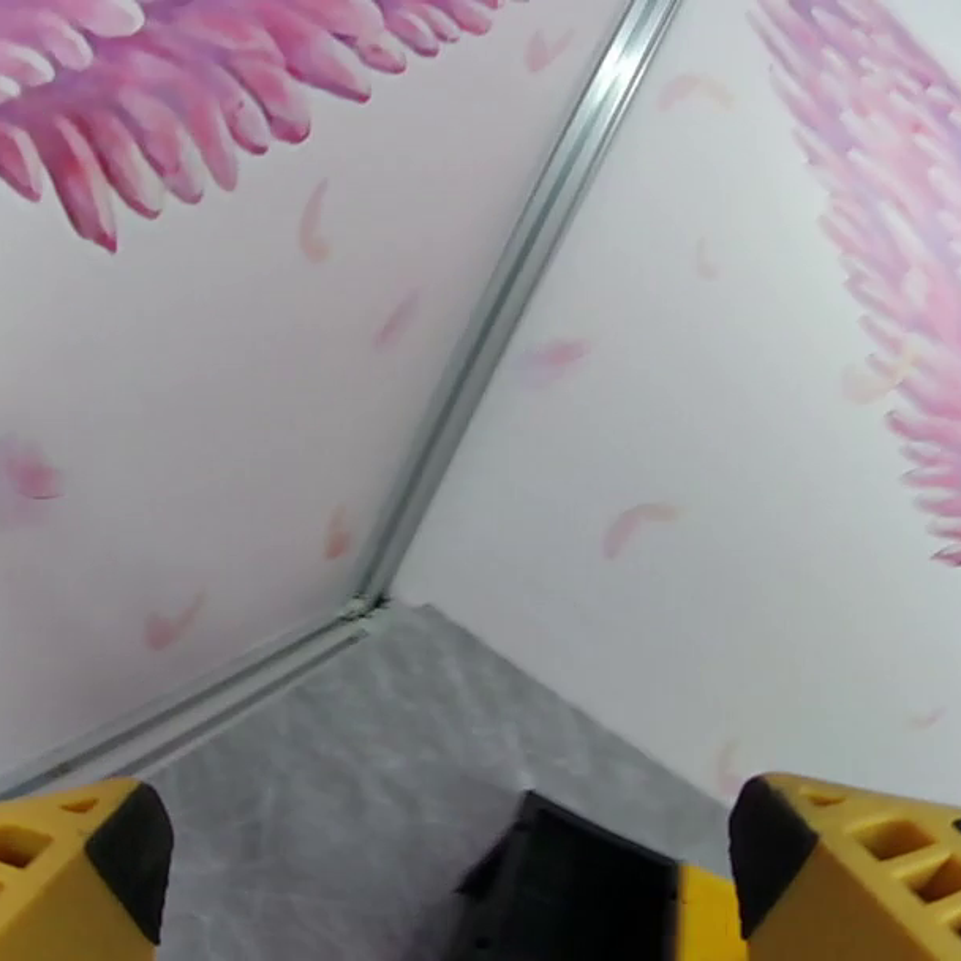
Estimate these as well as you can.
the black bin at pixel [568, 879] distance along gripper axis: 6 inches
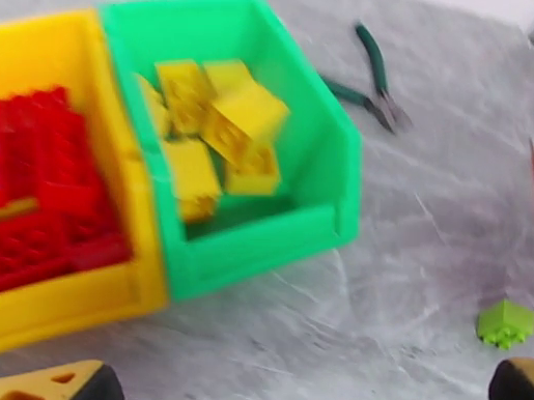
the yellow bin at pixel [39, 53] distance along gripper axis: 7 inches
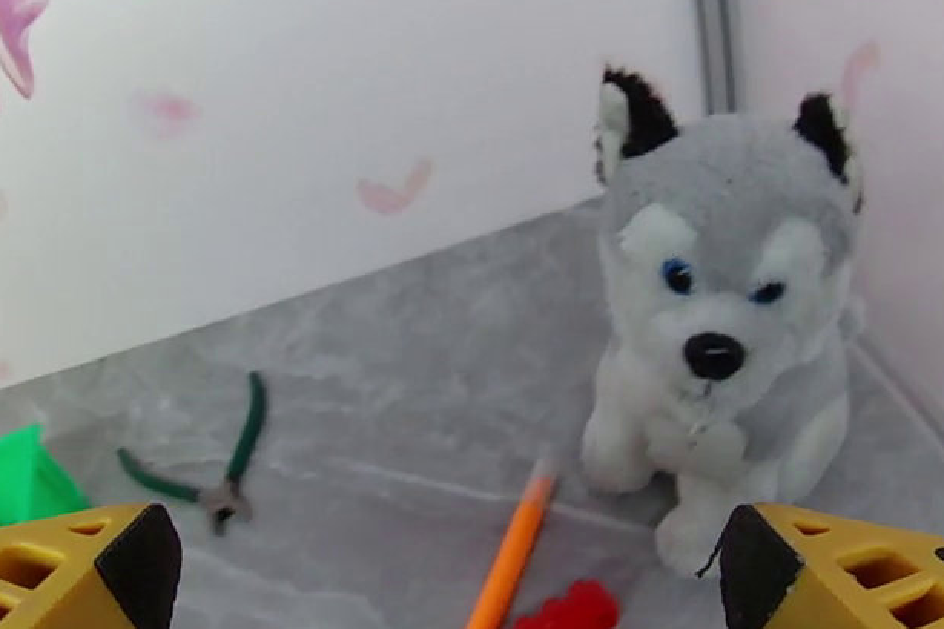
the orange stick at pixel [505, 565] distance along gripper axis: 5 inches
